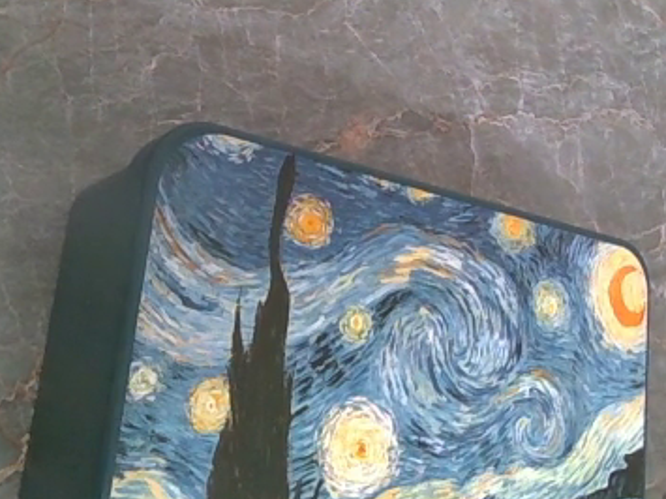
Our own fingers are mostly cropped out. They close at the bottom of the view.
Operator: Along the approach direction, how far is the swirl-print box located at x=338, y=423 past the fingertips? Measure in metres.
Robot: 0.063
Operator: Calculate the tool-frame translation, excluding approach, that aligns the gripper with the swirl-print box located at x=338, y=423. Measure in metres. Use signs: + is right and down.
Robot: (0.003, 0.047)
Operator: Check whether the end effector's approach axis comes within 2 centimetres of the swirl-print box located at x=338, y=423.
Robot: no
